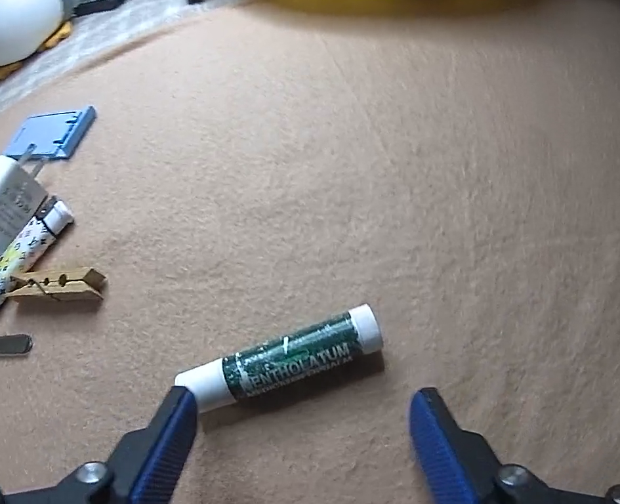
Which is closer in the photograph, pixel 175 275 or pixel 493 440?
pixel 493 440

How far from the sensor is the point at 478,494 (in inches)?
2.59

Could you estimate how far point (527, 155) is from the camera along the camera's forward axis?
0.540 ft

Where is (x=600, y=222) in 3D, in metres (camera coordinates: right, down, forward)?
(0.128, -0.016, 0.145)

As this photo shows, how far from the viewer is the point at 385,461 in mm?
119

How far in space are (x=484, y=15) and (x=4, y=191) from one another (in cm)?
30.7

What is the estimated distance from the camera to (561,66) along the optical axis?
191 mm

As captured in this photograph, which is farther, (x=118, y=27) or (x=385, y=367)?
(x=118, y=27)

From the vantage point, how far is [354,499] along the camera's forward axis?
0.375 ft

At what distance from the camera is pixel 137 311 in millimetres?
156

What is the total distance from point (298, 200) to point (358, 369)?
7.4 cm

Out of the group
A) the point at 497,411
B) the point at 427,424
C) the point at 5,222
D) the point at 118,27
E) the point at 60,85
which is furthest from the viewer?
the point at 118,27

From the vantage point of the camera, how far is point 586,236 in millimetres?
143

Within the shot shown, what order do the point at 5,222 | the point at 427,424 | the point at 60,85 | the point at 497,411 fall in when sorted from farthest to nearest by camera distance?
the point at 60,85 → the point at 5,222 → the point at 497,411 → the point at 427,424

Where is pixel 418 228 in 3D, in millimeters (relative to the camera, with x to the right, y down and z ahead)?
(43, -10, 155)

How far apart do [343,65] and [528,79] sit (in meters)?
0.104

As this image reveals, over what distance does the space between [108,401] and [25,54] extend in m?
0.361

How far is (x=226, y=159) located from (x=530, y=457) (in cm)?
17.8

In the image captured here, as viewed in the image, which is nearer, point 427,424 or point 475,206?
point 427,424

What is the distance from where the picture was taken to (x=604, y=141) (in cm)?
16.4

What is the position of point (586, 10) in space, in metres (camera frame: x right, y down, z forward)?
(0.217, -0.197, 0.222)

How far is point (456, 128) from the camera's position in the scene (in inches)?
6.92

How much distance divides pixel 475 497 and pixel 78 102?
30.1 centimetres
